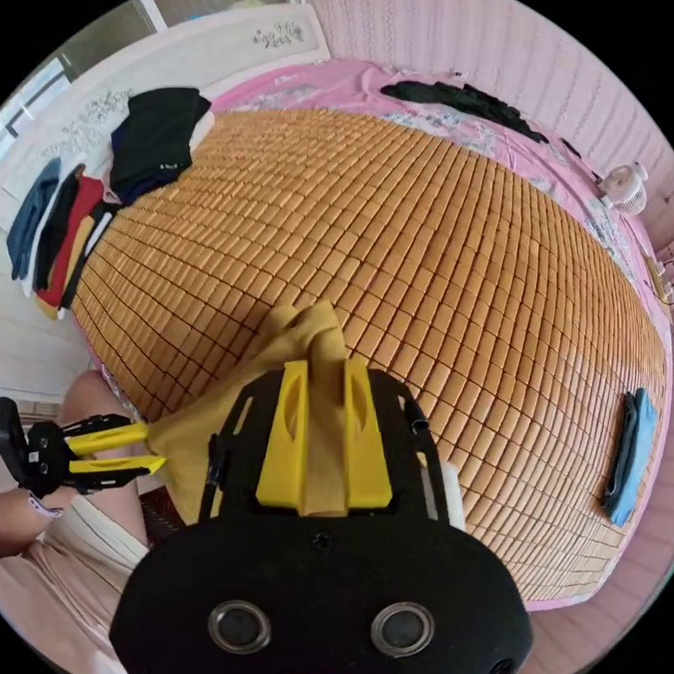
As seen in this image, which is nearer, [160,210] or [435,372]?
[435,372]

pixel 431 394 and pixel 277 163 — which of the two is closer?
pixel 431 394

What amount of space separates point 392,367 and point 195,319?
0.270 meters

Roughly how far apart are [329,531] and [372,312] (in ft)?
0.823

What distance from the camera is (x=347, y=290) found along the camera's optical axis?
285mm

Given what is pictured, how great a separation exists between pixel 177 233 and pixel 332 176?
298 mm

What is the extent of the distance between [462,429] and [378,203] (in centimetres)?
34.5

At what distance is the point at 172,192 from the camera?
1.257ft

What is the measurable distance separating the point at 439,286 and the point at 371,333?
11.8 cm

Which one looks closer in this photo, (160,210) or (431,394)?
(431,394)

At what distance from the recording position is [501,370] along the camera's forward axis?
25.0 centimetres

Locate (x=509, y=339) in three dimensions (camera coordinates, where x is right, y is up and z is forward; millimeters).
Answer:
(236, 3, 262)

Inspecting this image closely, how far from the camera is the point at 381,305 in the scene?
279mm

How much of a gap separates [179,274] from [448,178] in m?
0.508

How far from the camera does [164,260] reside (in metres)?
0.319

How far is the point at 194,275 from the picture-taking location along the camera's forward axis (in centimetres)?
30.3

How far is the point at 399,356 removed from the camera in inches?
10.21

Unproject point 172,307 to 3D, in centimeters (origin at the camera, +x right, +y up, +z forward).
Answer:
(-24.8, 5.1, 28.9)

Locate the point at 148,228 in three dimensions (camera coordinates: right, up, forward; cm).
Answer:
(-39.1, 24.4, 35.3)

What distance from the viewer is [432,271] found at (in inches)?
11.51

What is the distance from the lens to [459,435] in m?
0.230
